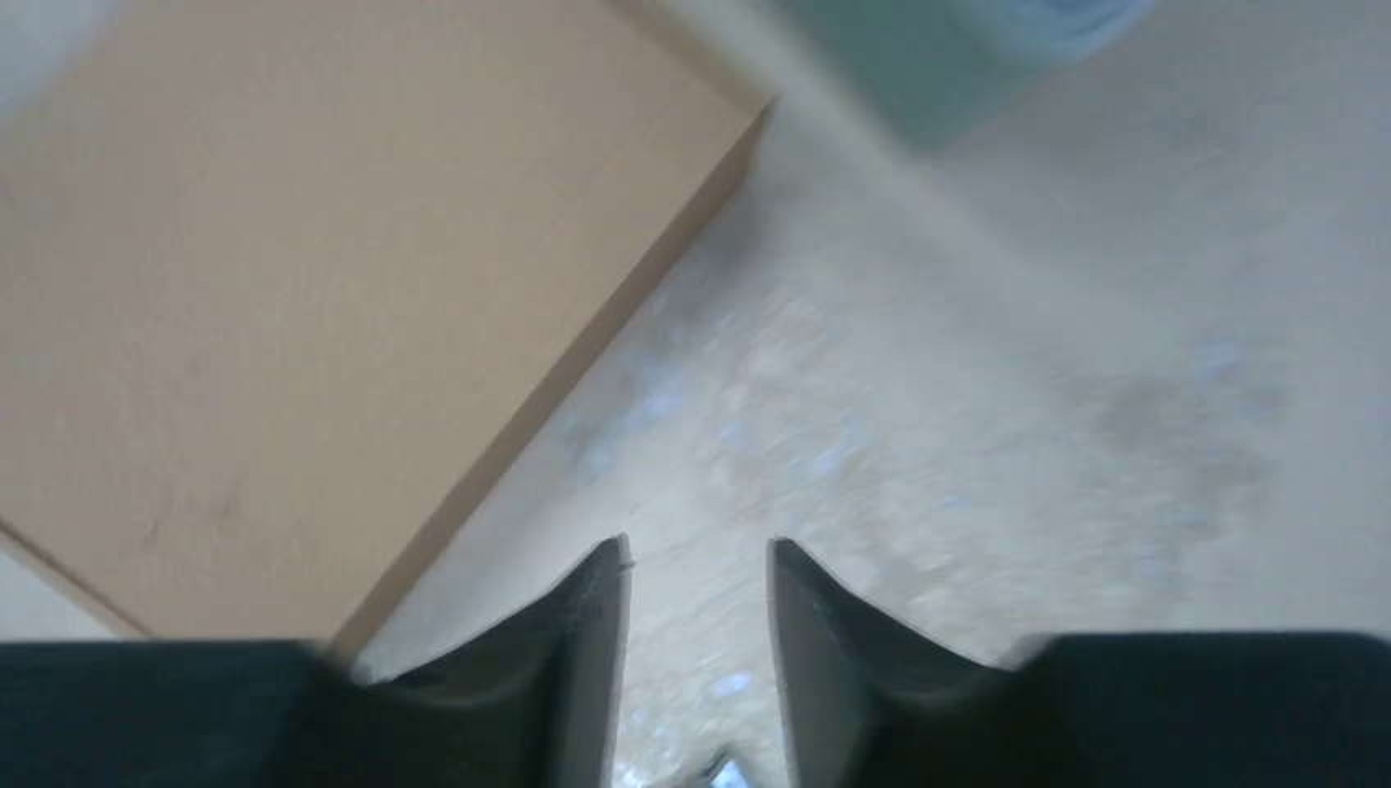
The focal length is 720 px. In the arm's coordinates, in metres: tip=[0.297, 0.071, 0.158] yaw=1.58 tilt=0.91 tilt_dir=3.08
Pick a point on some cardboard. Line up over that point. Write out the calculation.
Cardboard: at (355, 201)
Going straight down, the gripper lands at: (669, 502)
Offset right in the picture ≈ -0.105 m
Offset up in the picture ≈ 0.099 m
Picture right, in the arm's axes = (cos(yaw), sin(yaw)) = (cos(1.58), sin(1.58)) = (-0.009, 1.000)
Picture up, in the arm's axes = (-sin(yaw), cos(yaw)) = (-1.000, -0.009)
Move = offset right * picture right + offset up * picture up = -0.105 * (-0.009, 1.000) + 0.099 * (-1.000, -0.009) = (-0.098, -0.106) m
Goal = tip + move = (0.297, 0.071) + (-0.098, -0.106) = (0.199, -0.035) m
Distance to move = sqrt((-0.098)^2 + (-0.106)^2) = 0.144 m
Lined up already (within 0.02 m)? 0.144 >= 0.02, so no
